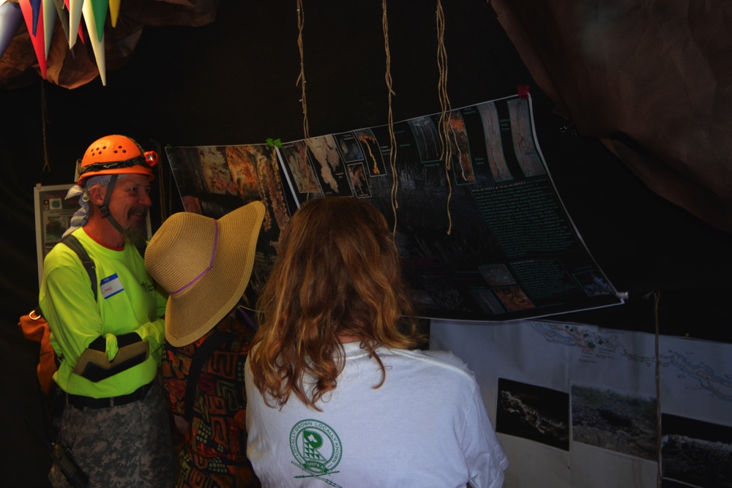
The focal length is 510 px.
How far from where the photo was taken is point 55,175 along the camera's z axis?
2.90 metres

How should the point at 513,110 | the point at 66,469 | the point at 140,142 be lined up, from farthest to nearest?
the point at 140,142 → the point at 66,469 → the point at 513,110

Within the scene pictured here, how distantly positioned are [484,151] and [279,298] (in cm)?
71

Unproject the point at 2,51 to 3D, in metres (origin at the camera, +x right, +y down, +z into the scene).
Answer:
(-1.20, -0.63, 1.68)

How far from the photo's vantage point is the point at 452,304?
2004 mm

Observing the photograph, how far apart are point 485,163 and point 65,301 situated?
5.55 ft

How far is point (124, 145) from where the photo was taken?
240 cm

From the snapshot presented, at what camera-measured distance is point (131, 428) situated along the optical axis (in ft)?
6.82

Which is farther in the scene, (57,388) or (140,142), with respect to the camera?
(140,142)

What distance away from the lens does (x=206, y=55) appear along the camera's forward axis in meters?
1.93

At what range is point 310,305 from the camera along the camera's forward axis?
1009 mm

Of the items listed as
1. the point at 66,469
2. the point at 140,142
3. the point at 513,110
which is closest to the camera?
the point at 513,110

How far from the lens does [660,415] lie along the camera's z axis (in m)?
1.69

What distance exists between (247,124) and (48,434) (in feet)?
5.37

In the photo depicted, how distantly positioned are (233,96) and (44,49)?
24.7 inches

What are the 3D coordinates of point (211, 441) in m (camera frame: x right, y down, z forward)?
(-0.43, 0.56, 1.44)

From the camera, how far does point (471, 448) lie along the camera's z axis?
1006mm

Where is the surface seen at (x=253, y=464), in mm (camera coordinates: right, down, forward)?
(-241, 474, 1098)

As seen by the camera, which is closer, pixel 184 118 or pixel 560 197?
pixel 560 197

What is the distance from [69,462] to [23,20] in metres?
1.69

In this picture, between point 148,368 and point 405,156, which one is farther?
point 148,368

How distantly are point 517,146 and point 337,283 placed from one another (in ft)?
2.12

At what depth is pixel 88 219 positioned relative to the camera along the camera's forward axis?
2365 millimetres
